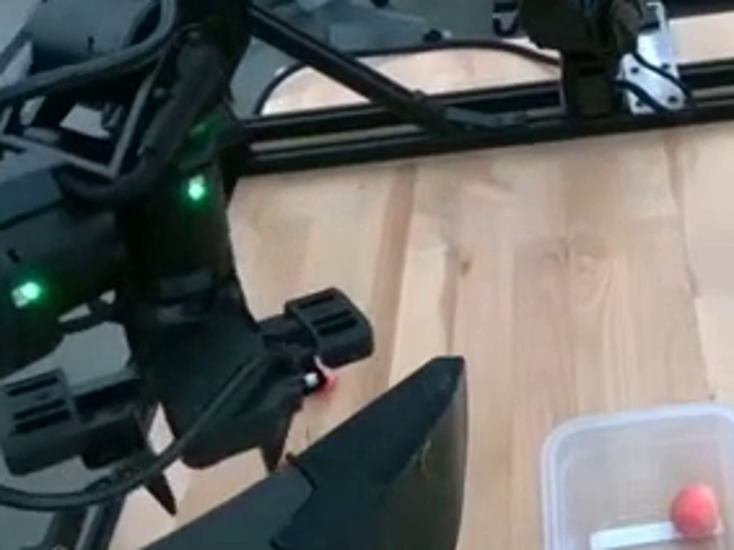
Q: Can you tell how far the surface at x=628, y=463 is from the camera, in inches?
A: 19.1 inches
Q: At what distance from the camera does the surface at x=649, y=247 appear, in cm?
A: 65.9 centimetres
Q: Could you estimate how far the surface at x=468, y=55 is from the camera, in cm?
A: 91.3 centimetres
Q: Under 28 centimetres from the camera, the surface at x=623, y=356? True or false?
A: false
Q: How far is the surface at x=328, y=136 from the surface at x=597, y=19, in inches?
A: 11.8 inches
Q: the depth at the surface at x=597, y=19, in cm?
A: 68.3 centimetres
